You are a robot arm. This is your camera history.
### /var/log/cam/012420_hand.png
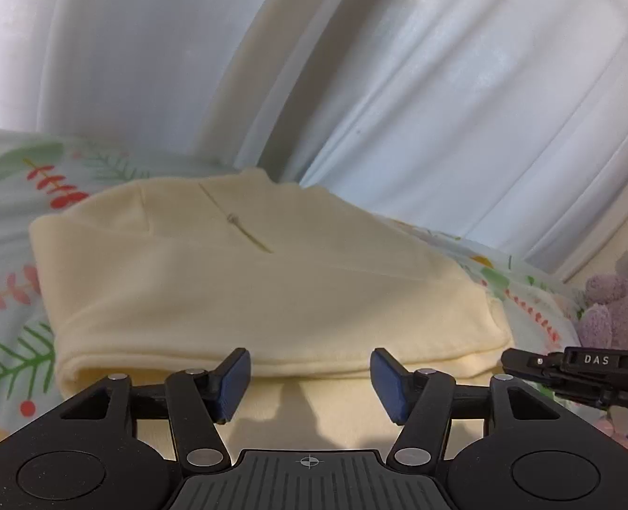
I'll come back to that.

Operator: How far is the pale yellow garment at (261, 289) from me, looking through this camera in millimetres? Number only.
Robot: 269
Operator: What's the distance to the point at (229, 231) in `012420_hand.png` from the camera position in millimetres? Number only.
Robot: 296
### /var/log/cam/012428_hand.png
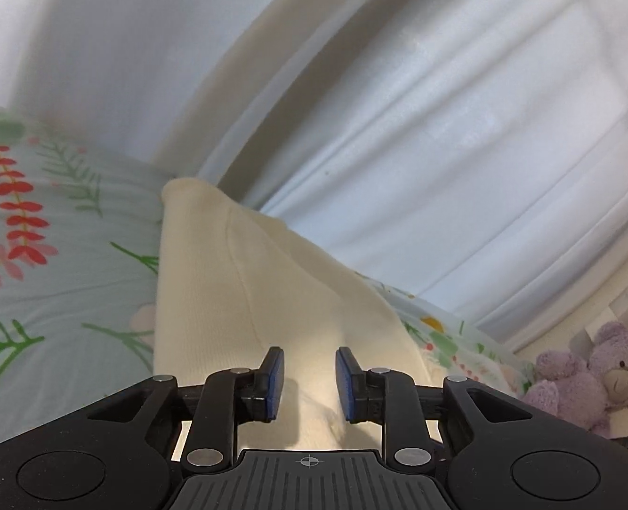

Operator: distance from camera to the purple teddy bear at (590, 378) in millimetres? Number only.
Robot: 535
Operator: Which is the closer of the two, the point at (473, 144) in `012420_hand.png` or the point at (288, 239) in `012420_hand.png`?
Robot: point at (288, 239) in `012420_hand.png`
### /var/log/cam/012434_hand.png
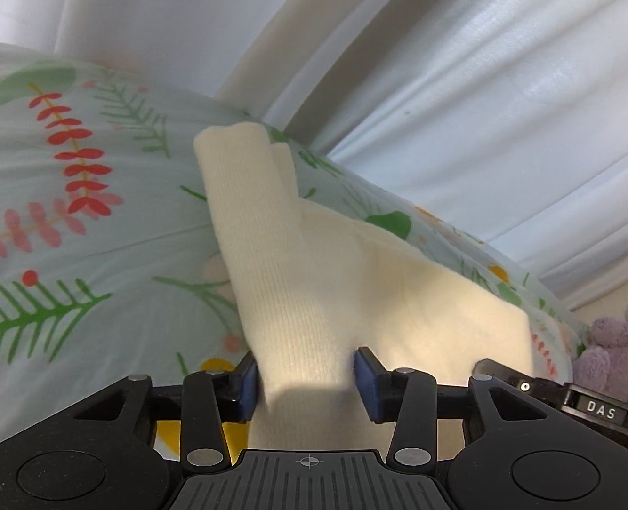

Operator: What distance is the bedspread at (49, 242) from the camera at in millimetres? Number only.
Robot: 165
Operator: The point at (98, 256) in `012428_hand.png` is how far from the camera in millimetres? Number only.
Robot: 224
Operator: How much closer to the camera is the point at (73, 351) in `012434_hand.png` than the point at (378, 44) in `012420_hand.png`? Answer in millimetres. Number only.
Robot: 190
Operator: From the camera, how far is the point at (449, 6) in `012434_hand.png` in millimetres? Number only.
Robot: 254
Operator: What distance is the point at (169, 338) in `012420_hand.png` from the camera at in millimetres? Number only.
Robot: 202
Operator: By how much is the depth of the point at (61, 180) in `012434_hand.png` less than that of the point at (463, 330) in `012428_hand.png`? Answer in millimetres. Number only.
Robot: 457
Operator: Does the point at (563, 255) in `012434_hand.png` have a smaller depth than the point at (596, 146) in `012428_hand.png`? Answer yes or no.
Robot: No
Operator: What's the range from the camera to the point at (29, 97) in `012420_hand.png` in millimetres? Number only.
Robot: 254
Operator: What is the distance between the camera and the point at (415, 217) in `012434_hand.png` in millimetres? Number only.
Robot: 422
